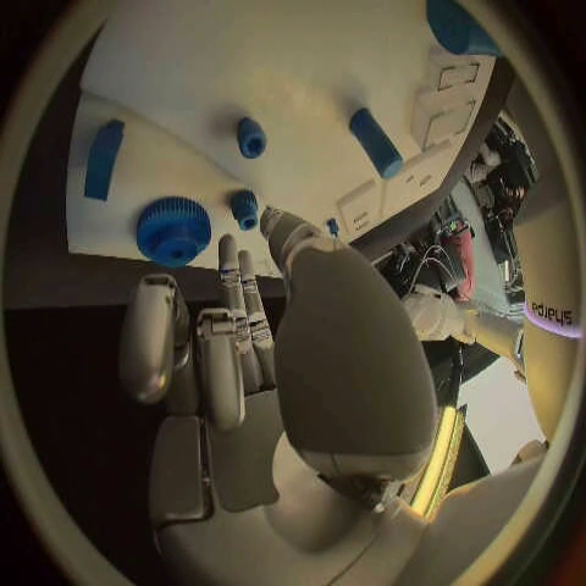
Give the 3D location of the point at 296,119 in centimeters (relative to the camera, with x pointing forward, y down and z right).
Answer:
(7.1, -7.6, 0.4)

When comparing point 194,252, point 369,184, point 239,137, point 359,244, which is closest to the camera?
point 239,137

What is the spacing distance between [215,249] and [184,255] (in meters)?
0.052

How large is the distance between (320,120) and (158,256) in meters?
0.133

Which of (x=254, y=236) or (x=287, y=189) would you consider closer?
(x=287, y=189)

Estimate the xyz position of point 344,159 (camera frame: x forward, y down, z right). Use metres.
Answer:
(0.113, -0.087, 0.045)

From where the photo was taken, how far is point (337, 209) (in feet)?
0.636

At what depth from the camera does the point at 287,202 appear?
145mm

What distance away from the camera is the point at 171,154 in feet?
0.213

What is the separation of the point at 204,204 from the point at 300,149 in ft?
0.254

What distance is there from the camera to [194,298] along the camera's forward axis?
0.262 meters

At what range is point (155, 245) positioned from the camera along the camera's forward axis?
0.094 m

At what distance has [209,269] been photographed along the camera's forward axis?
0.197m

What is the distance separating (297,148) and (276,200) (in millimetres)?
49

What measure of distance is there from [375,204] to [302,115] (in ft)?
0.593

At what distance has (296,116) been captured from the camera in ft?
0.227

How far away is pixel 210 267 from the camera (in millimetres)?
194

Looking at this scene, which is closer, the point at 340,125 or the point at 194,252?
the point at 340,125

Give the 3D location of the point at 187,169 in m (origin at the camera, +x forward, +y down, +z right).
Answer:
(0.078, -0.061, -0.062)

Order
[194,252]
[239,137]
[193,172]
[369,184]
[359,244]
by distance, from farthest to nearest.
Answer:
[359,244] > [369,184] > [194,252] > [193,172] > [239,137]

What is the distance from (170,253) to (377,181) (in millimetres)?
217

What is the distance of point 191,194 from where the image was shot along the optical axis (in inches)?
3.77

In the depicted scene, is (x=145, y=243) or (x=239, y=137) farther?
(x=145, y=243)
